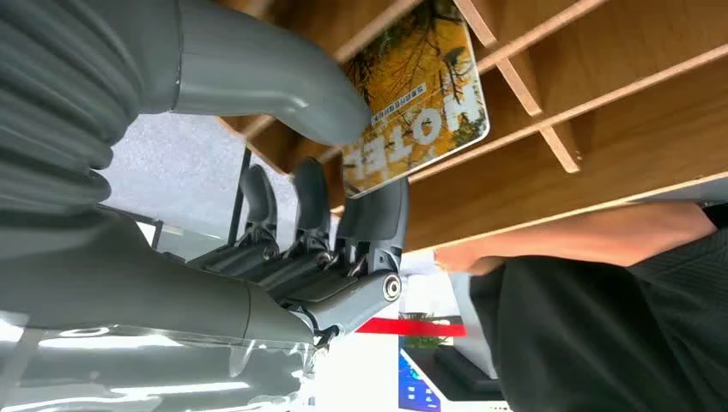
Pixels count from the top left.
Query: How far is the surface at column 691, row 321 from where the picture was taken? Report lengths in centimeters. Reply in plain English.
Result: 40.9 centimetres from the camera.
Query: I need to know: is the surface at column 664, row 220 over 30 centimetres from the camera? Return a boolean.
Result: true
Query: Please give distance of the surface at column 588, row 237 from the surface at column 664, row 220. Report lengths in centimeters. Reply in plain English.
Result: It's about 8.2 centimetres.
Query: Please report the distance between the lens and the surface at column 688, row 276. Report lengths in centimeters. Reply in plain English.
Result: Approximately 40.7 centimetres.
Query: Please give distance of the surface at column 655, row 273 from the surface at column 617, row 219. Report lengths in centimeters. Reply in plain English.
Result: Somewhere around 7.3 centimetres.
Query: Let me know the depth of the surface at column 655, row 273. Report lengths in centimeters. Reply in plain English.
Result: It's roughly 43.0 centimetres from the lens.
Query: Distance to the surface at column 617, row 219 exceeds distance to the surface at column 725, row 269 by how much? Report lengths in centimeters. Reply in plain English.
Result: 6.6 centimetres, approximately.
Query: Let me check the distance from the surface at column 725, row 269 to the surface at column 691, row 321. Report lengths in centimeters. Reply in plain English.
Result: That's roughly 6.9 centimetres.
